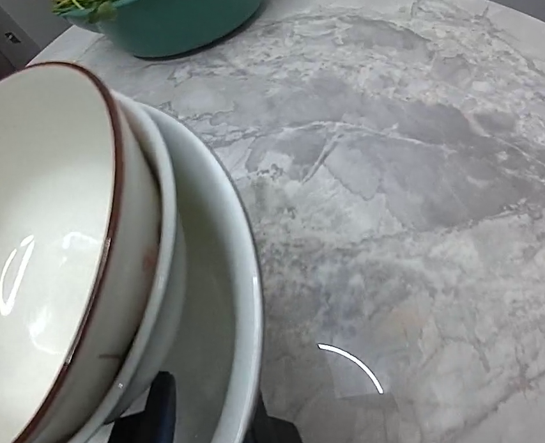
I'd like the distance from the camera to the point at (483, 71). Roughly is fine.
The point at (483, 71) sits about 26 centimetres away.

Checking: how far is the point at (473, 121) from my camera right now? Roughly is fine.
The camera is 24 centimetres from the point at (473, 121).

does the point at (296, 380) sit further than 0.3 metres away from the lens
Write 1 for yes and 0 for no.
0

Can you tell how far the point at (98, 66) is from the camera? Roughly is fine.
I'd say 38 centimetres.

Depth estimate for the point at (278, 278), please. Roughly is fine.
It's 22 centimetres away.

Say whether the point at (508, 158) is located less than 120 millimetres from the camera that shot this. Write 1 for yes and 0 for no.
0

